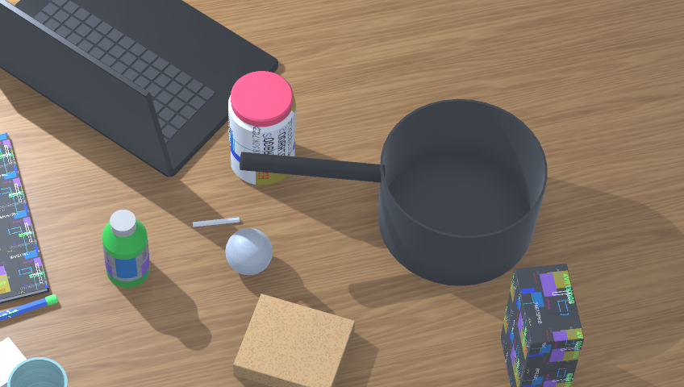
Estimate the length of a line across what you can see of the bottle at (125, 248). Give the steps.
Physical size ≈ 5.2 cm
Opposite edges: (104, 250), (148, 246)
Size in the image = √((148 - 104)² + (250 - 246)²) = 44 px
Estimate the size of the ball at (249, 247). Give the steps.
Physical size ≈ 5.5 cm
Opposite edges: (249, 228), (249, 274)
Size in the image = 274 - 228 = 46 px
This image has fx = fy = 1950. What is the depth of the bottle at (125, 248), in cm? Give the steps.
Depth = focal length × physical size / size in the image = 1950 × 5.2 / 44 = 230.5 cm
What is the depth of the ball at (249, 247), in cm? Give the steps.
Depth = focal length × physical size / size in the image = 1950 × 5.5 / 46 = 233.2 cm
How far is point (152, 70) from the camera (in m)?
2.52
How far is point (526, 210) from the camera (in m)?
2.43
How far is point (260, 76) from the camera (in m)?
2.36
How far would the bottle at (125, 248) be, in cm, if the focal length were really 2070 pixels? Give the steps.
Depth = focal length × physical size / size in the image = 2070 × 5.2 / 44 = 244.6 cm
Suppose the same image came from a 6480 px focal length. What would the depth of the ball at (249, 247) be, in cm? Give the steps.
Depth = focal length × physical size / size in the image = 6480 × 5.5 / 46 = 774.8 cm
